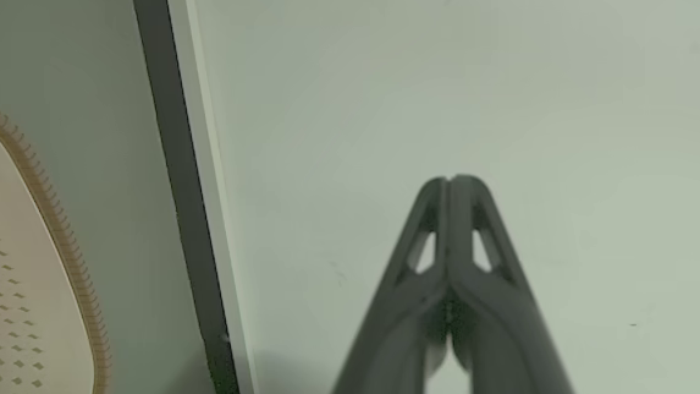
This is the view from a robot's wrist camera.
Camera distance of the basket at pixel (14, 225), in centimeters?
42.2 centimeters
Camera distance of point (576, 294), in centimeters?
60.9 centimeters
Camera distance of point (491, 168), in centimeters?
61.0 centimeters
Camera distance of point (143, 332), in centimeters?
71.1 centimeters
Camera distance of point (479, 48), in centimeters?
55.1 centimeters
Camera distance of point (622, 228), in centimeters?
58.0 centimeters
